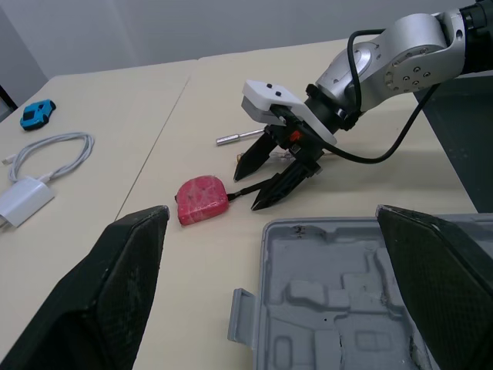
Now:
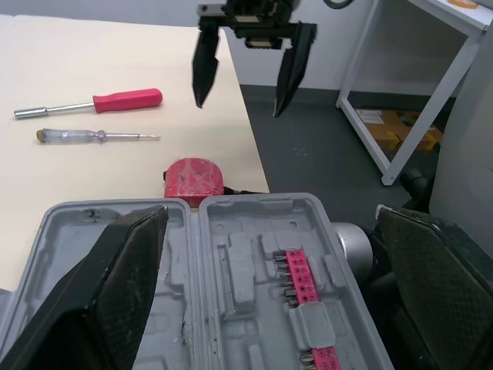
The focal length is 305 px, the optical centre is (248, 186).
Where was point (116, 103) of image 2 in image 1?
hidden
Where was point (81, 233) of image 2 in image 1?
[292, 247]
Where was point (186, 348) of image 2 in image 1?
out of view
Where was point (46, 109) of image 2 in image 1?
[239, 135]
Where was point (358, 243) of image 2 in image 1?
out of view
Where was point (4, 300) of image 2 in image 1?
[251, 302]
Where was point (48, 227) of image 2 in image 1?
[267, 241]
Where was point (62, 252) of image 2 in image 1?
[280, 264]
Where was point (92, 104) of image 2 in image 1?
hidden
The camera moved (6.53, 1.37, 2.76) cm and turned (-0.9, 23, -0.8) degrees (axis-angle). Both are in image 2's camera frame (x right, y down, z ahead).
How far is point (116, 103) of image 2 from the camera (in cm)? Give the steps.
In image 1: hidden, so can't triangulate
Estimated depth ≈ 37.7 cm
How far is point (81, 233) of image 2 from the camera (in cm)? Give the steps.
In image 1: (292, 247)
Lens distortion: small
With the camera's turn undone = (292, 247) rotated by (0.9, -23, 0.8) degrees = (167, 243)
Parallax in x = 167 - 81 = 86 px
Pixels from centre = 167 - 248 = -81 px
Depth = (focal length × move right - pixels from centre × move ahead) / parallax = (305 × 6.53 - (-81) × 2.76) / 86 = (1991.65 - (-223.56)) / 86 = 2215.21 / 86 = 25.8 cm
